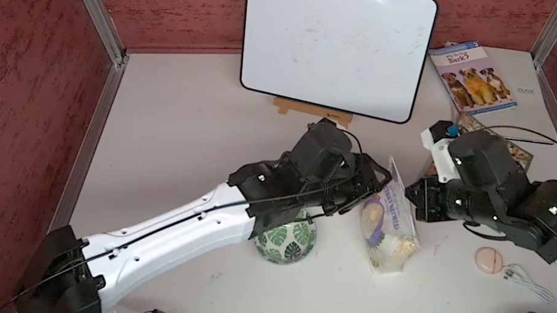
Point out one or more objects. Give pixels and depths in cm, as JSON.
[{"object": "white whiteboard black frame", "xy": [355, 52], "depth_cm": 97.5}, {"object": "dog cover book", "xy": [475, 86], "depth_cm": 113.1}]
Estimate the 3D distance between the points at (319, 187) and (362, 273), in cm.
33.8
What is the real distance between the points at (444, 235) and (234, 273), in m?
0.429
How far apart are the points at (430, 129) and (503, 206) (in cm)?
17.8
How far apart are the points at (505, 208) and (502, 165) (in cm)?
5.2
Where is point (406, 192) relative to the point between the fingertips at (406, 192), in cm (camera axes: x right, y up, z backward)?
-0.2, 0.1, 0.7
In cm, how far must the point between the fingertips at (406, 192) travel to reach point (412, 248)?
11.6
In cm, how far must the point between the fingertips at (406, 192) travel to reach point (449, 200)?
12.5
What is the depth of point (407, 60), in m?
0.960
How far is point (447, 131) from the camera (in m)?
0.667
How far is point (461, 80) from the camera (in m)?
1.146
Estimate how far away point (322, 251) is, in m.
0.884
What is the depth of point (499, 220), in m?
0.529
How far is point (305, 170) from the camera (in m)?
0.569
